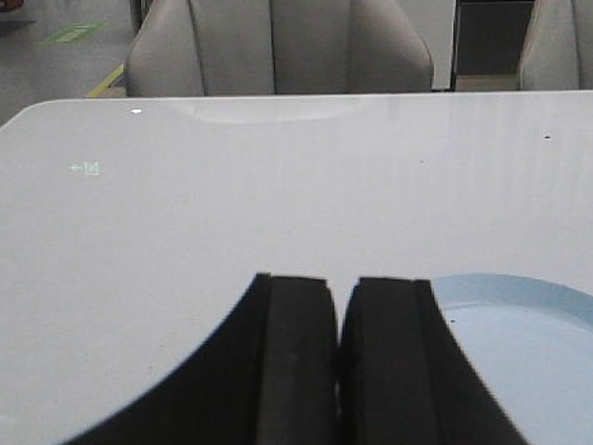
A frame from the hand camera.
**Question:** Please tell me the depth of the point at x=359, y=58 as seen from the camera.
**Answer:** 1104 mm

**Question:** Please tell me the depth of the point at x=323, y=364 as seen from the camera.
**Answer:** 94 mm

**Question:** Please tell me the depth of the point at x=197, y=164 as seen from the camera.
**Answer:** 684 mm

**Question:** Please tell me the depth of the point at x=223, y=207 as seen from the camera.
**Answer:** 595 mm

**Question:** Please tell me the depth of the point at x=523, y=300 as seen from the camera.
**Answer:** 447 mm

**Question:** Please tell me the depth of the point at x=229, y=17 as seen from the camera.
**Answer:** 1114 mm

